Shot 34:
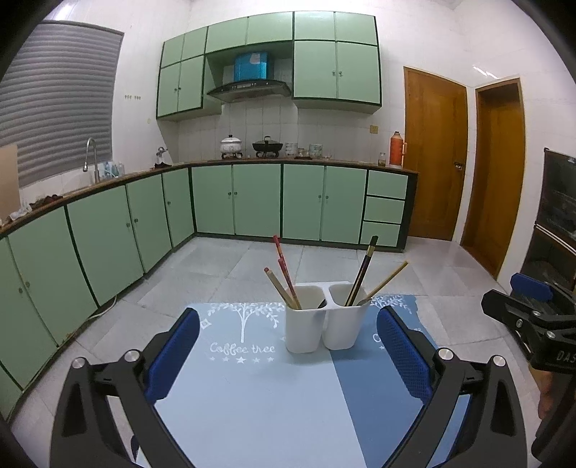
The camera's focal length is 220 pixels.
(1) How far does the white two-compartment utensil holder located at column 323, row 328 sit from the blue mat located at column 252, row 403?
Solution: The distance is about 19.3 centimetres.
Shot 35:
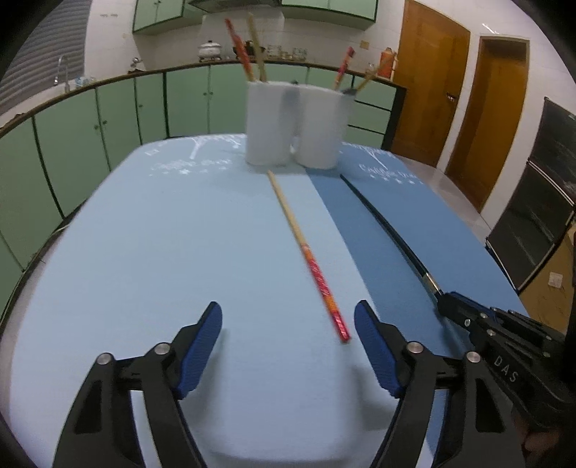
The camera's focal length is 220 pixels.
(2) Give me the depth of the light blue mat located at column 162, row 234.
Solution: Roughly 18.5 centimetres.
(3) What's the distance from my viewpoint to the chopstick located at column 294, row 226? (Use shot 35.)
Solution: 20.9 centimetres.
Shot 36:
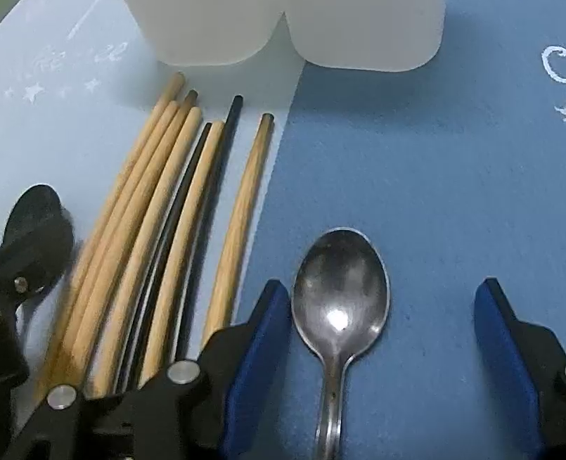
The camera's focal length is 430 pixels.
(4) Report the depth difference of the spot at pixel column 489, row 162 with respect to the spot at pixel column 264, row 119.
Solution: -2.8 centimetres, approximately.
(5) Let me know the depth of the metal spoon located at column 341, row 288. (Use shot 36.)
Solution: That's 12.3 centimetres.
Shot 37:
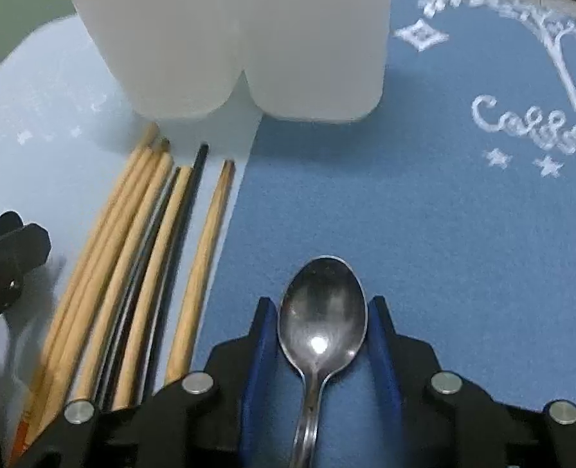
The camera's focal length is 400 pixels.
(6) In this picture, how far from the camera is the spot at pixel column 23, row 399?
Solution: It's about 13.2 centimetres away.
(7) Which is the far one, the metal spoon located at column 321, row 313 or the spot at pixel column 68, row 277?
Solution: I'd go with the spot at pixel column 68, row 277.
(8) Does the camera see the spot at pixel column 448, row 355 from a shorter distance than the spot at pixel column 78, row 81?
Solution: yes
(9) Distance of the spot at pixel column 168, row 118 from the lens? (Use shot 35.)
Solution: It's roughly 167.0 centimetres from the lens.
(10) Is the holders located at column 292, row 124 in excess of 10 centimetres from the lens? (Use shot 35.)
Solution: yes
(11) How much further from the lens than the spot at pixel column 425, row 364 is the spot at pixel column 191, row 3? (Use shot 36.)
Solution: The spot at pixel column 191, row 3 sits 4.5 centimetres further back.
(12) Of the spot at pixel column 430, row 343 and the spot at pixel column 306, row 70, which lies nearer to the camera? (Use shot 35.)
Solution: The closer one is the spot at pixel column 430, row 343.
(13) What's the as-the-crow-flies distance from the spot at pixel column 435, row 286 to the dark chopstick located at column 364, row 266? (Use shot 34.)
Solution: Roughly 151.5 centimetres.
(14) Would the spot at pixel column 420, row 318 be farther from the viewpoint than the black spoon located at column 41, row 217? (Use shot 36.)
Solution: no
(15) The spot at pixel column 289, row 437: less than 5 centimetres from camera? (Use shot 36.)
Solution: no
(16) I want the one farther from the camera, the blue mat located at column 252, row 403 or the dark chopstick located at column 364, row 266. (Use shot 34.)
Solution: The dark chopstick.
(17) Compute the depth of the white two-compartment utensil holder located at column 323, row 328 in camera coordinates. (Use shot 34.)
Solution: 39.6 centimetres.
